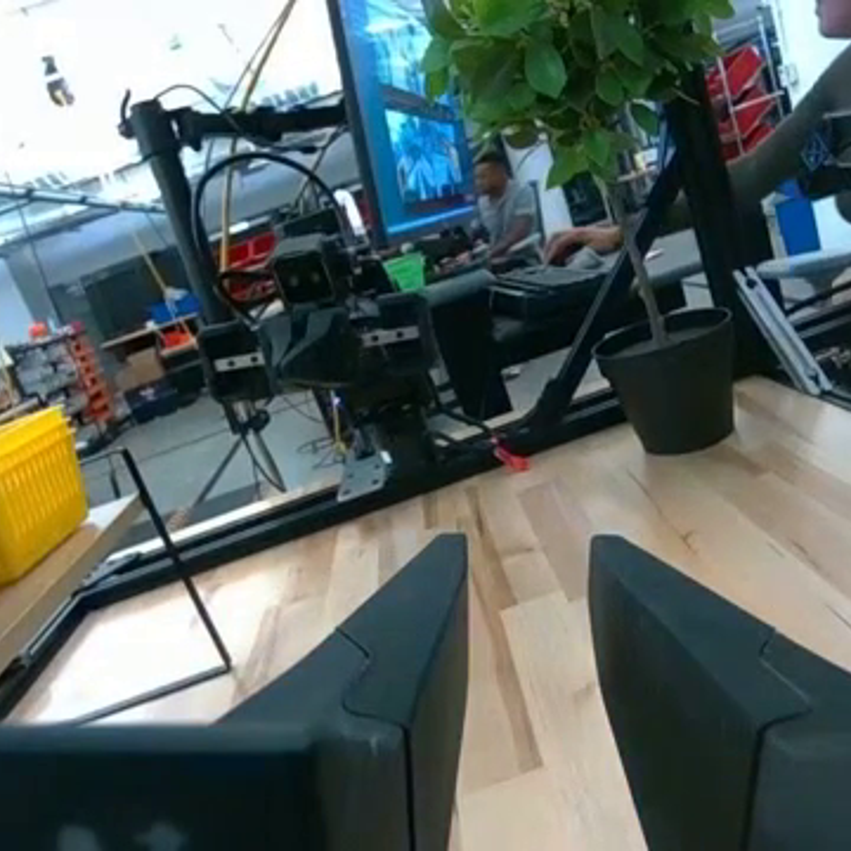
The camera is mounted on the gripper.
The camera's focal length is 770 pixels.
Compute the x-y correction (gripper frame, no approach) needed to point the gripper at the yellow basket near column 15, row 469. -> left: 0.268 m, down: 0.114 m
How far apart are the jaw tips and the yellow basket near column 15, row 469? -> about 0.422 m
